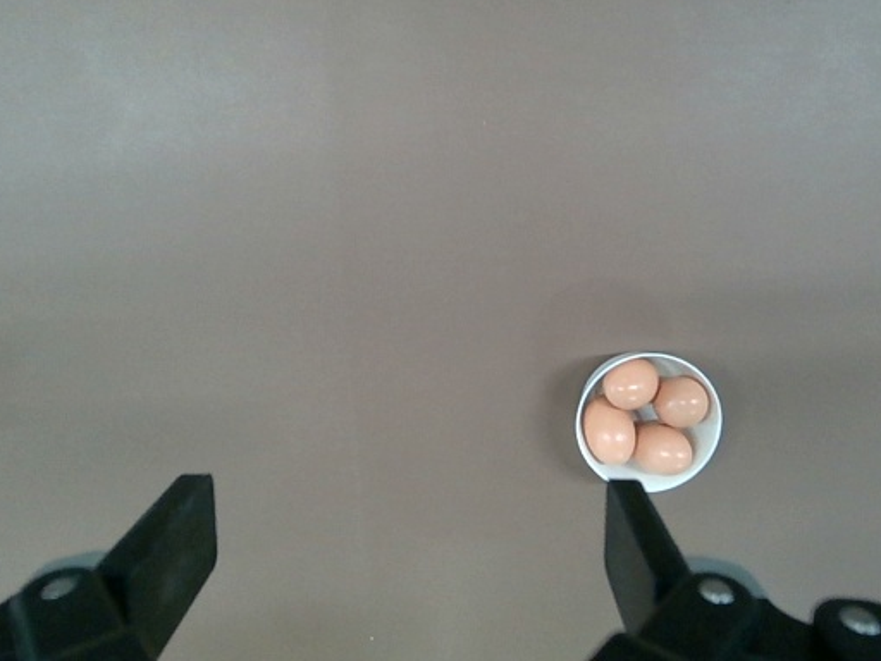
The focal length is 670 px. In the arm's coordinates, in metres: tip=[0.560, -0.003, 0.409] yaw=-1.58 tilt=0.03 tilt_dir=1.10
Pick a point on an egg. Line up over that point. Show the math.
Egg: at (606, 424)
Where the gripper would land: (454, 270)
Offset right in the picture: about 0.123 m
Offset up in the picture: about -0.122 m
Picture right, in the arm's axes = (cos(yaw), sin(yaw)) = (cos(-1.58), sin(-1.58)) = (-0.009, -1.000)
Picture up, in the arm's axes = (-sin(yaw), cos(yaw)) = (1.000, -0.009)
Move = offset right * picture right + offset up * picture up = 0.123 * (-0.009, -1.000) + (-0.122) * (1.000, -0.009) = (-0.123, -0.122) m
Goal = tip + move = (0.560, -0.003) + (-0.123, -0.122) = (0.437, -0.125) m
Length of the move = sqrt((-0.123)^2 + (-0.122)^2) = 0.173 m
Lined up before moving (within 0.02 m)? 0.173 >= 0.02, so no
